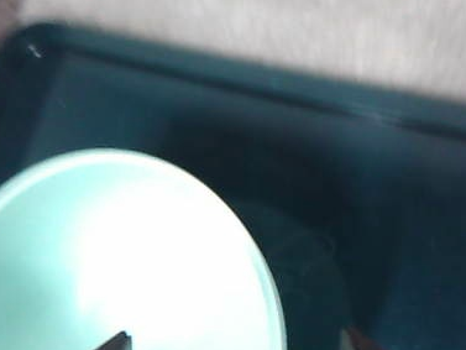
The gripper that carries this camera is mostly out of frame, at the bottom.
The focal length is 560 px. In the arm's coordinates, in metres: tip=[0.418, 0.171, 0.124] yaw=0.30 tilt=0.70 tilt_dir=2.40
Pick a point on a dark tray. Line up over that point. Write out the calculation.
Dark tray: at (446, 230)
Going straight down, the gripper lands at: (277, 347)
Gap right in the picture ~ 0.042 m
Gap up in the picture ~ 0.039 m
Picture right, in the arm's axes = (cos(yaw), sin(yaw)) = (cos(0.30), sin(0.30)) = (0.955, 0.296)
Picture up, in the arm's axes = (-sin(yaw), cos(yaw)) = (-0.296, 0.955)
Move = gap right * picture right + gap up * picture up = 0.042 * (0.955, 0.296) + 0.039 * (-0.296, 0.955) = (0.029, 0.050) m
Target = tip + move = (0.418, 0.171) + (0.029, 0.050) = (0.447, 0.221) m
Distance to move = sqrt(0.029**2 + 0.050**2) = 0.058 m
Lined up before the move (within 0.02 m)? 0.058 >= 0.02, so no
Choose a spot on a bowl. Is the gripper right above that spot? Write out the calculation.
Bowl: at (101, 315)
Going straight down, the gripper lands at: (277, 347)
Gap right in the picture ~ -0.087 m
Gap up in the picture ~ 0.009 m
Picture right, in the arm's axes = (cos(yaw), sin(yaw)) = (cos(0.30), sin(0.30)) = (0.955, 0.296)
Picture up, in the arm's axes = (-sin(yaw), cos(yaw)) = (-0.296, 0.955)
Move = gap right * picture right + gap up * picture up = -0.087 * (0.955, 0.296) + 0.009 * (-0.296, 0.955) = (-0.086, -0.017) m
Target = tip + move = (0.418, 0.171) + (-0.086, -0.017) = (0.332, 0.154) m
Distance to move = sqrt((-0.086)**2 + (-0.017)**2) = 0.088 m
Lined up (within 0.02 m)? 0.088 >= 0.02, so no
